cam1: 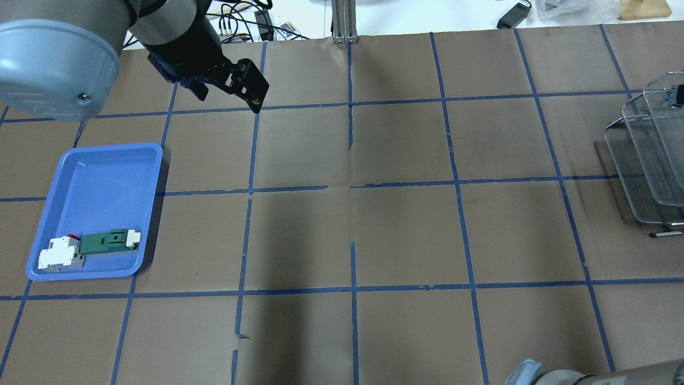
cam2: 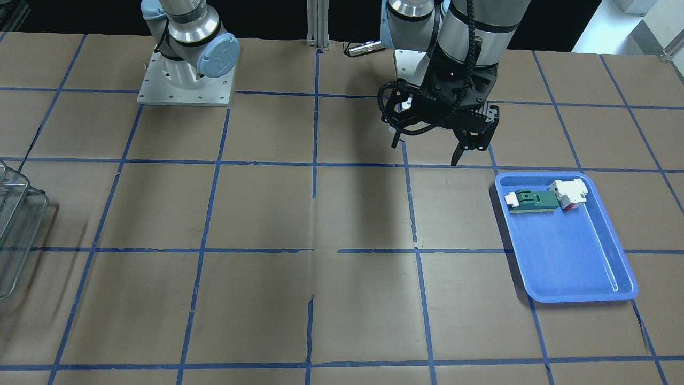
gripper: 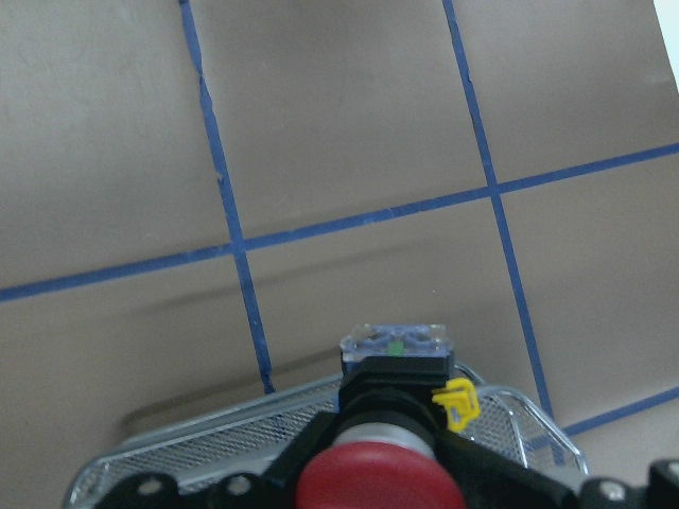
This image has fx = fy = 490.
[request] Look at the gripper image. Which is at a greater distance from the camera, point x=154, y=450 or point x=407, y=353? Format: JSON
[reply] {"answer": "point x=154, y=450"}
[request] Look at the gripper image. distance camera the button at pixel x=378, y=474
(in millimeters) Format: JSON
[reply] {"answer_mm": 112}
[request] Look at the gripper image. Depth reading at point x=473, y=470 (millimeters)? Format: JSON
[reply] {"answer_mm": 113}
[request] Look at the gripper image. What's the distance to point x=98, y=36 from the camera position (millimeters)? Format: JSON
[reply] {"answer_mm": 376}
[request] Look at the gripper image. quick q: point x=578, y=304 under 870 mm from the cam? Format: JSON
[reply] {"answer": true}
